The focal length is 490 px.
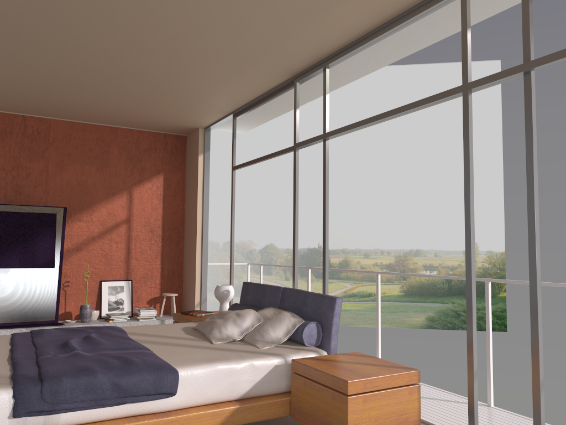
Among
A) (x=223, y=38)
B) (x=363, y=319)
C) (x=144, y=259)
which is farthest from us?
(x=363, y=319)

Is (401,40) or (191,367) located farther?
(401,40)

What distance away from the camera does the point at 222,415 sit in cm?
308

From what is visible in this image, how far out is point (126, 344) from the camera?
3.63 meters

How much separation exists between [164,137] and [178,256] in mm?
1915

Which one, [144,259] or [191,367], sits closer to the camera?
[191,367]

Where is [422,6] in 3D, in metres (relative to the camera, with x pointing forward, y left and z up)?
(3.67, -1.04, 1.54)

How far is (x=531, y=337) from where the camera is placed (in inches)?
112

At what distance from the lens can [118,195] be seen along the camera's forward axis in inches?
293

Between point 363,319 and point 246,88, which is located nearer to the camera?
point 246,88

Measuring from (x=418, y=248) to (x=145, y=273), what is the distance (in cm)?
1785

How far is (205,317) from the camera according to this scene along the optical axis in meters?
5.30

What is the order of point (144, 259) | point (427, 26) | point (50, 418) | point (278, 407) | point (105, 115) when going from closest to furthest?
point (50, 418), point (278, 407), point (427, 26), point (105, 115), point (144, 259)

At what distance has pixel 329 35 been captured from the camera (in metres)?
4.26

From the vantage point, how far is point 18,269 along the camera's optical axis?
6.33 m

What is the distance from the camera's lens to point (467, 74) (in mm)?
3276

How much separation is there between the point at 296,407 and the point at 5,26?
3.86m

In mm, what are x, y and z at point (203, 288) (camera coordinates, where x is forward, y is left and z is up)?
(7383, 1203, -1136)

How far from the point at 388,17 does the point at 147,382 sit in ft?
10.5

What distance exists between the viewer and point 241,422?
314cm

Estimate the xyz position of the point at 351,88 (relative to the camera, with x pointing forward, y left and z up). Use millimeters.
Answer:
(24345, -3418, 6163)

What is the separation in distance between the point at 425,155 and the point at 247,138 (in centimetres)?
887

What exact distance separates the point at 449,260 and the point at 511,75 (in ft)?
69.5
